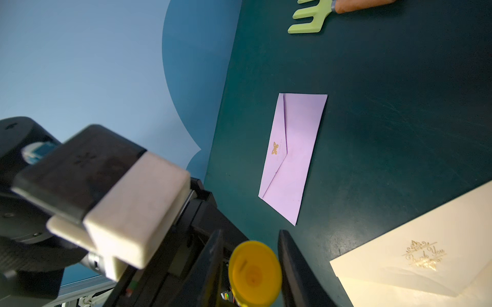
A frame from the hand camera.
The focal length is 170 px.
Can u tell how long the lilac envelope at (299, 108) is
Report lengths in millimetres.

About 220 millimetres.

